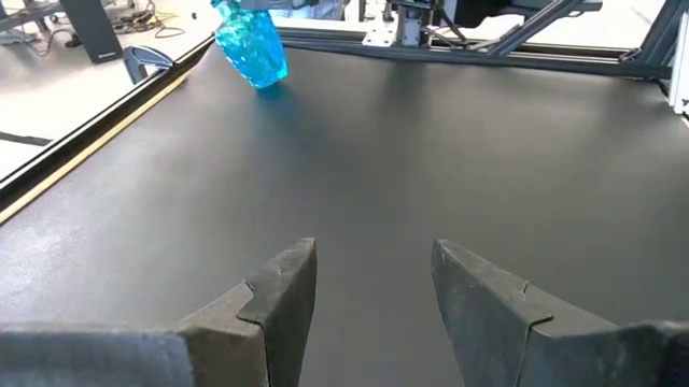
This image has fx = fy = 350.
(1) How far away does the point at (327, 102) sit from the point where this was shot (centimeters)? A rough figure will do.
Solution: About 51 cm.
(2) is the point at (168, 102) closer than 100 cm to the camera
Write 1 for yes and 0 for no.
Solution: 1
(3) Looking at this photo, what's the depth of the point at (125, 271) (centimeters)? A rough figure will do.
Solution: 30 cm.
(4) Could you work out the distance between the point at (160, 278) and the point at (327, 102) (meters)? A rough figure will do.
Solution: I get 0.33 m.
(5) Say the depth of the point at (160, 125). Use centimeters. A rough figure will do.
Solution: Close to 48 cm.
